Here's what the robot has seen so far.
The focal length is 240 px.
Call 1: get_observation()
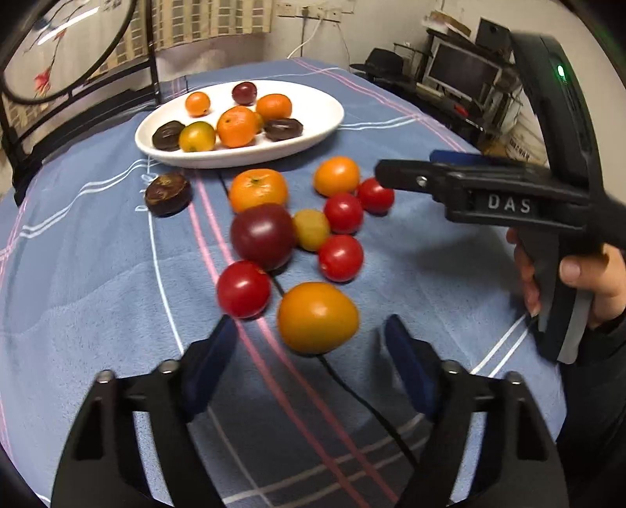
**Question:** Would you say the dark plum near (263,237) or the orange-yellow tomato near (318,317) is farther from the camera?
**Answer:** The dark plum is the more distant one.

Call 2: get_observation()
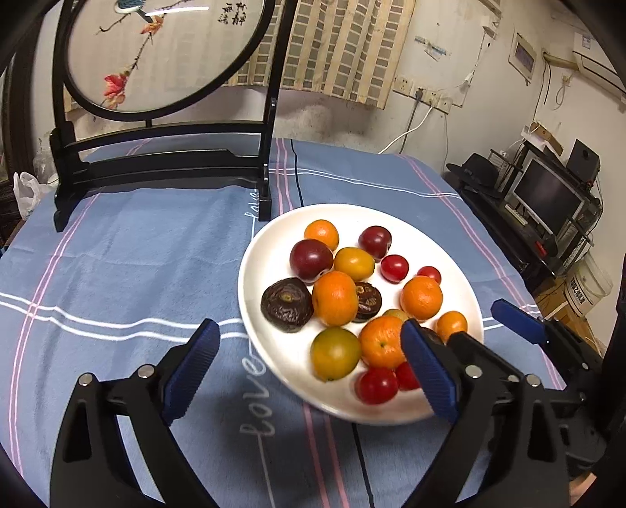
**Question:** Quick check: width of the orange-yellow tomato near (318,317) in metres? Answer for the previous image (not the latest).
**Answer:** Best guess: 0.037 meters.

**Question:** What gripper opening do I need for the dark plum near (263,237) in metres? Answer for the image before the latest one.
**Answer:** I'd estimate 0.037 meters.

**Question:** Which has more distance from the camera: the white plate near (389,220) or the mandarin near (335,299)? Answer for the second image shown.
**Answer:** The white plate is further away.

